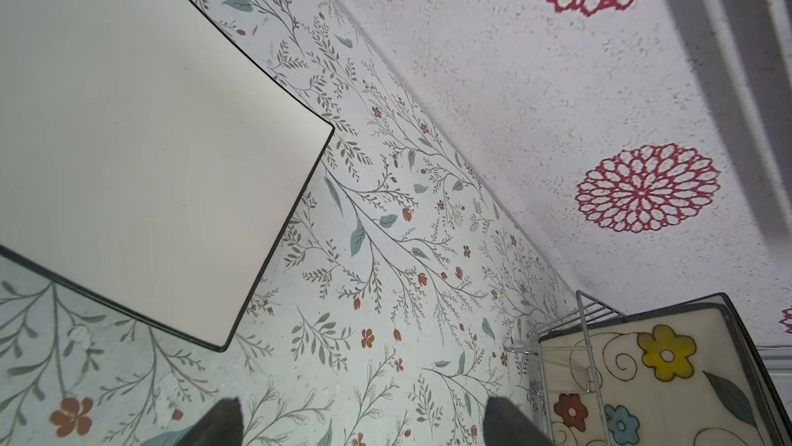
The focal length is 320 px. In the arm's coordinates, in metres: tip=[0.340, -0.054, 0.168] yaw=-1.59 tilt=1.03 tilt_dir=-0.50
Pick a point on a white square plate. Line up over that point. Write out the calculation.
White square plate: pixel (102, 133)
Going straight down, the gripper lands at: (206, 396)
Gap right in the image ≈ -0.091 m
Gap up in the image ≈ 0.142 m
Image right, in the arm's axes = (cos(yaw), sin(yaw)) = (cos(-1.59), sin(-1.59)) = (-0.019, -1.000)
Image up, in the arm's axes = (-sin(yaw), cos(yaw)) = (1.000, -0.019)
Move = gap right * image right + gap up * image up = -0.091 * (-0.019, -1.000) + 0.142 * (1.000, -0.019) = (0.144, 0.088) m
Target = tip + move = (0.340, -0.054) + (0.144, 0.088) = (0.484, 0.034) m
Length of the move = sqrt(0.144^2 + 0.088^2) = 0.169 m
Lined up before the move (within 0.02 m)? 0.169 >= 0.02, so no
